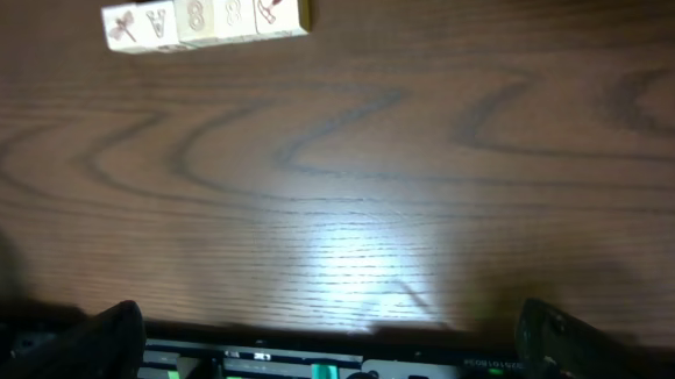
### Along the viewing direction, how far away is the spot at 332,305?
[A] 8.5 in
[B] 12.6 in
[B]

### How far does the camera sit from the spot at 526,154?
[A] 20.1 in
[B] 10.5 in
[B]

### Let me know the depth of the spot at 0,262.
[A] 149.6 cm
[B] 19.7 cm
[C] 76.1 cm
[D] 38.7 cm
[D]

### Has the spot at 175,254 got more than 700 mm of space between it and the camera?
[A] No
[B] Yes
[A]

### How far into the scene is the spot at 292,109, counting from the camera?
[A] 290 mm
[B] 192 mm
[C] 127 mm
[A]

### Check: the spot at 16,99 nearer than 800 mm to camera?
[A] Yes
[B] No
[A]

